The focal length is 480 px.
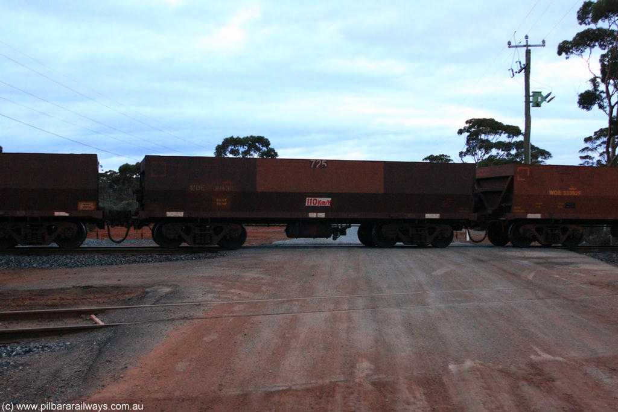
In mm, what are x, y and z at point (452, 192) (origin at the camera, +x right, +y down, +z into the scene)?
(5201, -504, 17250)

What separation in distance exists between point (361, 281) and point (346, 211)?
7.31 m

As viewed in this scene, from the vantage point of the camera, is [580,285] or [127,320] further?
[580,285]

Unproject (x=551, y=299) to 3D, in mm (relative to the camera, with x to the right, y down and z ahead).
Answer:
(4169, 1610, 8180)

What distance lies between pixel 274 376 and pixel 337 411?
3.20 feet

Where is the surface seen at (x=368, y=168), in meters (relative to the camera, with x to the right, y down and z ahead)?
(2.11, -1.33, 16.88)

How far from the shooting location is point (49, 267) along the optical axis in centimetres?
1205

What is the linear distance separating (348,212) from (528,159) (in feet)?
42.7

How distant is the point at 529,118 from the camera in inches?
1002

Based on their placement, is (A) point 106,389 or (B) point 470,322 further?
(B) point 470,322

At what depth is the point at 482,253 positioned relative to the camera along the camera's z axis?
1470 cm

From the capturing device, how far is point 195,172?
16141 millimetres

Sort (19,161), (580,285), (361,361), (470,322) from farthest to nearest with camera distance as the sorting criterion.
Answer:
(19,161) > (580,285) > (470,322) > (361,361)

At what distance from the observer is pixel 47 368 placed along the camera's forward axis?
5281mm

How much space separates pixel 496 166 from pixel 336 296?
1260 centimetres

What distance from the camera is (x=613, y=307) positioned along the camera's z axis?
7.80 meters

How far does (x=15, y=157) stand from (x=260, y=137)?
40774mm

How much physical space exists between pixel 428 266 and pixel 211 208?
789 cm

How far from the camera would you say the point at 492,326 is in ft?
21.8

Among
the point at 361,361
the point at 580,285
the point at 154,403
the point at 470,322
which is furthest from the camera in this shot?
the point at 580,285

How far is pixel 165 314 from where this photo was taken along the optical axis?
23.5 ft

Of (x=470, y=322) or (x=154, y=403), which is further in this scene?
(x=470, y=322)

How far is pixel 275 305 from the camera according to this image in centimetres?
767
